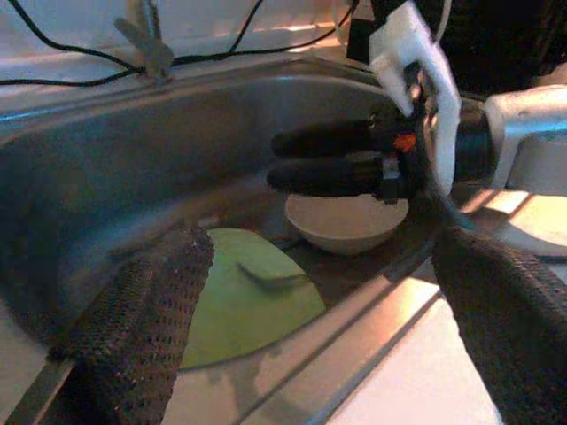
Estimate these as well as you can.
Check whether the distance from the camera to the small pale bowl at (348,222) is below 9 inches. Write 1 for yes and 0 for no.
0
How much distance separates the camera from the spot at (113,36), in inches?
17.2
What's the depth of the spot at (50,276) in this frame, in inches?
14.3
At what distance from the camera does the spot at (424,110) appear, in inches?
7.4
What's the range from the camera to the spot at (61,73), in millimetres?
421
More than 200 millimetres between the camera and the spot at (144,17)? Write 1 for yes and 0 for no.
1
